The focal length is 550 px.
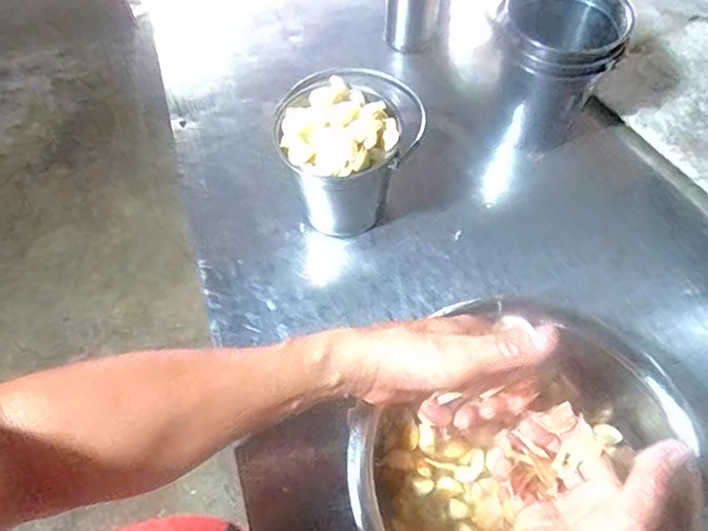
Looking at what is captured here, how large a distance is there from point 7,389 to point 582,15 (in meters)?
0.666

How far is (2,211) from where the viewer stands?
1.529 m

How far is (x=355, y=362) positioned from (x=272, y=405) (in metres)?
0.063

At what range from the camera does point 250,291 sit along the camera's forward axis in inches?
25.03

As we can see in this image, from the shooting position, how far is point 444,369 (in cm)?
36.2

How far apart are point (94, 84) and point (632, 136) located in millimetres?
1582

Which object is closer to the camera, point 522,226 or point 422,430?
point 422,430

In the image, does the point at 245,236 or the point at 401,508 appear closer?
the point at 401,508

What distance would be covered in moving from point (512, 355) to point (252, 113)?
548mm

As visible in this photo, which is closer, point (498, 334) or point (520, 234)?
point (498, 334)

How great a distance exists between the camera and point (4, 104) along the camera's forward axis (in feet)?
5.402

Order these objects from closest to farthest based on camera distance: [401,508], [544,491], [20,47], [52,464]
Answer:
1. [52,464]
2. [544,491]
3. [401,508]
4. [20,47]

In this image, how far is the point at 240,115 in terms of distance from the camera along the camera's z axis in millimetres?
763

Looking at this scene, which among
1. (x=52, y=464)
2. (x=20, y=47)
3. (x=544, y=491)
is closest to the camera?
(x=52, y=464)

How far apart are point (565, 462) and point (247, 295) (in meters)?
0.375

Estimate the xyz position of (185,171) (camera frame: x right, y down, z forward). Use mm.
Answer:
(-222, -124, 721)

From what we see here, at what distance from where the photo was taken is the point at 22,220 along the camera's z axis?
1522 millimetres

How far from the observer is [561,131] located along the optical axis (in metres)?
0.705

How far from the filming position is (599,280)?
63.9 cm

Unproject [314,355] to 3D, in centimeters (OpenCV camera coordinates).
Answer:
(-2.7, 6.0, 36.6)

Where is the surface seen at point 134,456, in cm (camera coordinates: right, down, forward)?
(-13.6, 11.8, 34.0)

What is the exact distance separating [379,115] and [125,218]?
1.163m

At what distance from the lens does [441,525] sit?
0.469 meters
